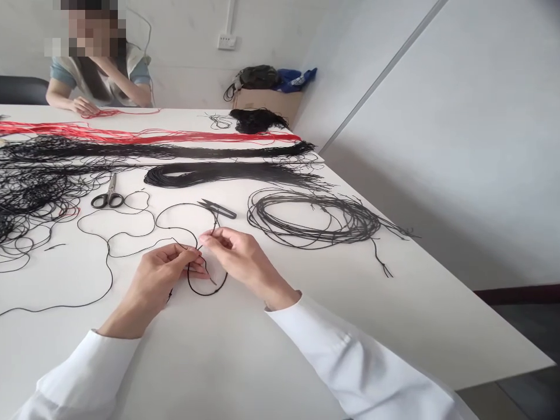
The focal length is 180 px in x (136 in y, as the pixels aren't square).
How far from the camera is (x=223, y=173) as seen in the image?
0.480 metres

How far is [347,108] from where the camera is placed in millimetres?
1520

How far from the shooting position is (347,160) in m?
1.356

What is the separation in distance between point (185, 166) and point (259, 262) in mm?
384

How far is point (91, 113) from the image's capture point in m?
0.501

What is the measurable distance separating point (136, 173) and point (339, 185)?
1.815 feet

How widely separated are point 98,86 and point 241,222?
1097 millimetres

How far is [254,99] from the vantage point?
149.1 centimetres

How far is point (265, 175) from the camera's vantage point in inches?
21.01

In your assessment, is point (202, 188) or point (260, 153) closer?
point (202, 188)

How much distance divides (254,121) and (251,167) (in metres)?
0.419

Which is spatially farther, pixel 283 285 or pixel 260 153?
pixel 260 153

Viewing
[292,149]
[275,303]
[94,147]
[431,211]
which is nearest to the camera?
[275,303]

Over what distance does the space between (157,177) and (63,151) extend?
307 millimetres

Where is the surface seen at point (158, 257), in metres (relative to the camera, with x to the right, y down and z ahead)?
(-0.163, 0.089, 0.218)

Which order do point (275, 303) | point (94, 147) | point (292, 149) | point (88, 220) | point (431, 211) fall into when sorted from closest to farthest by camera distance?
point (275, 303) → point (88, 220) → point (94, 147) → point (292, 149) → point (431, 211)

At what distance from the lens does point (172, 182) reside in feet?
1.306

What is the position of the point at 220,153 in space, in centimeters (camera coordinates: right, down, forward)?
(-17.3, -22.9, 54.4)

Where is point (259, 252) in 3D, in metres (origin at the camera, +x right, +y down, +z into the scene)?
(-0.027, 0.077, 0.255)

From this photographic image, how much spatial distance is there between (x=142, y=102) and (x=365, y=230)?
112.2 cm

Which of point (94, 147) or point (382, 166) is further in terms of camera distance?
point (382, 166)

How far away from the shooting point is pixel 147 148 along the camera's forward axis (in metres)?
0.458

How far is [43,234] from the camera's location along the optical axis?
0.207 m
